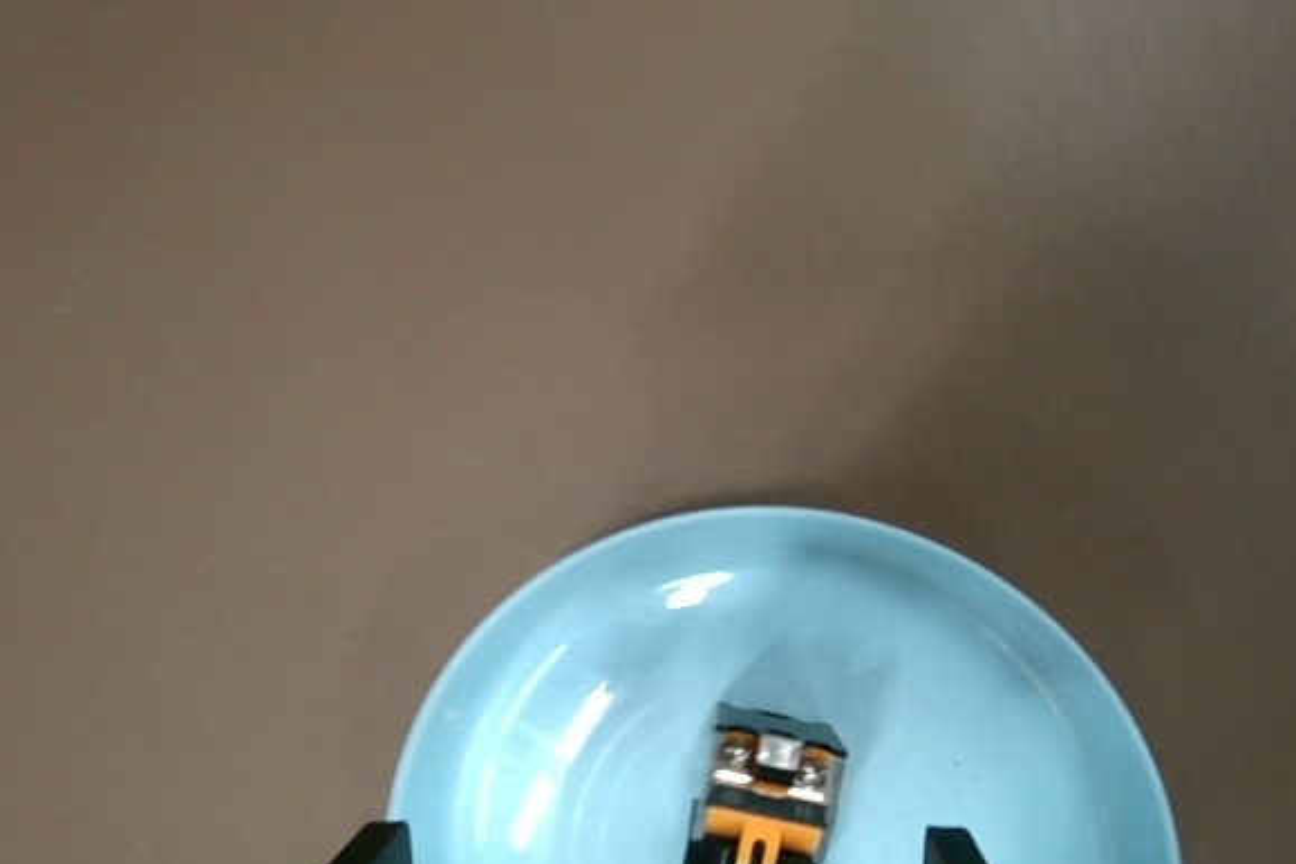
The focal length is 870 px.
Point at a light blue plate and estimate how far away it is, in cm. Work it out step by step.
Location: (549, 773)
Endpoints: (395, 791), (1162, 791)
Apparent size = 1162 - 395 = 767 px
True size ≈ 17.8 cm
Depth = focal length * true size / apparent size = 870 * 17.8 / 767 = 20.2 cm
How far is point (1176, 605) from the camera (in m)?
0.203
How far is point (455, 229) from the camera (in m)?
0.213
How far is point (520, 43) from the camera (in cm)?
20.6
